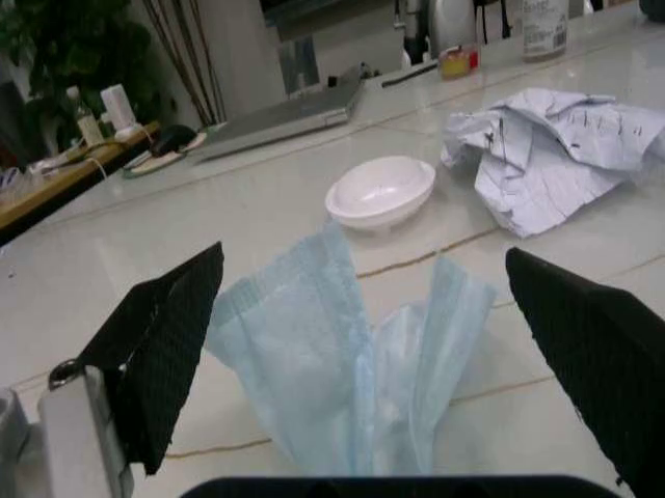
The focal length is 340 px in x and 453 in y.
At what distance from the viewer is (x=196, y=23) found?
2.306 m

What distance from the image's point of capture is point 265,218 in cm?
35.7

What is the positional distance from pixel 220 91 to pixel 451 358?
269.5 centimetres

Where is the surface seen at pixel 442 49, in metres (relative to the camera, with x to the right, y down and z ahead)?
(0.238, -0.322, 0.710)

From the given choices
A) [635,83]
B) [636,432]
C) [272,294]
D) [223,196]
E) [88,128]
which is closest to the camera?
[636,432]

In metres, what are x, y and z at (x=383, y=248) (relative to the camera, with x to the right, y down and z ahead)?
(0.041, -0.002, 0.259)

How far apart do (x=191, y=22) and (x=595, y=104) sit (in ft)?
8.665

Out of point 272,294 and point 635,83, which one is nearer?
point 272,294

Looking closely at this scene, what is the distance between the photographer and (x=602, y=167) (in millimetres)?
214

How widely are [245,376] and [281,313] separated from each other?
0.024 meters

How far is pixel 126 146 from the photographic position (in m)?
1.395

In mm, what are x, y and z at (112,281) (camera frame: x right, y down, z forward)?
(-231, 24, 356)

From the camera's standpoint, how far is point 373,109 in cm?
53.0

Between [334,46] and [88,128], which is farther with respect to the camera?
[334,46]

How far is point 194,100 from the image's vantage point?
226.2 centimetres

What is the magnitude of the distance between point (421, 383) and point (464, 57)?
49.2 cm

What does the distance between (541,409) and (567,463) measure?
19mm

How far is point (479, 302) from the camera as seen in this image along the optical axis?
13.5 cm

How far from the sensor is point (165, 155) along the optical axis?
749 millimetres

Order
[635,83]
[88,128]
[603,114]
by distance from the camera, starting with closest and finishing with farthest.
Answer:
[603,114] → [635,83] → [88,128]

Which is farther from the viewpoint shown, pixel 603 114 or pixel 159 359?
pixel 603 114

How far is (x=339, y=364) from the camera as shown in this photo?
0.126 m

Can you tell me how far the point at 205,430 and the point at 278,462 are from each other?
0.052 metres
